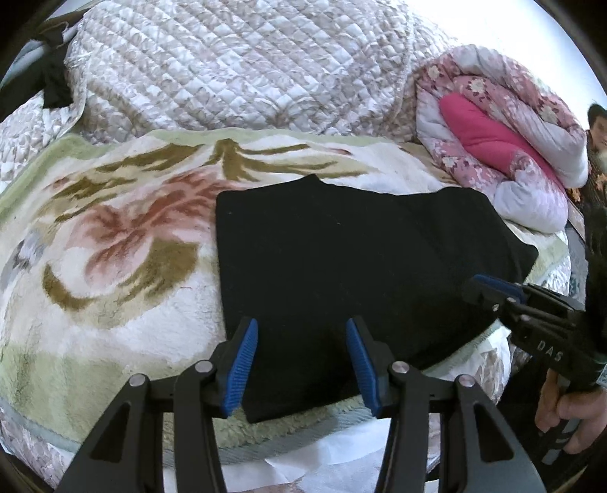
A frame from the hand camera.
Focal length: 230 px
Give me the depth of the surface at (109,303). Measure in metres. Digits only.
0.130
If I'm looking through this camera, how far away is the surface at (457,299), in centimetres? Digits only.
16.2
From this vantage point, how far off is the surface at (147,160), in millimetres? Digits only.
272
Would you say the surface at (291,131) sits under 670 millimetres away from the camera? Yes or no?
yes
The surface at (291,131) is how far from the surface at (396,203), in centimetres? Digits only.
28.4
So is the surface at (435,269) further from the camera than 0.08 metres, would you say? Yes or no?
yes
